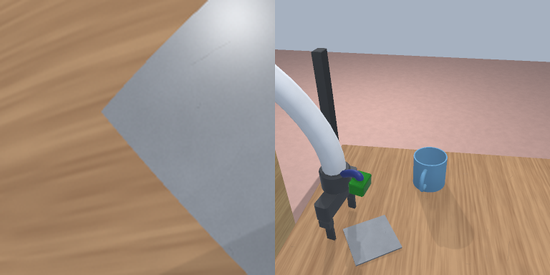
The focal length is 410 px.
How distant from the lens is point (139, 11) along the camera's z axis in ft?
0.490

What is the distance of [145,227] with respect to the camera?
0.147m

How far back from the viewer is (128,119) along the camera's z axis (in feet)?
0.482

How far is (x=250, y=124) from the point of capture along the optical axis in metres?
0.129

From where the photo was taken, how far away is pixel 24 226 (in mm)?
170
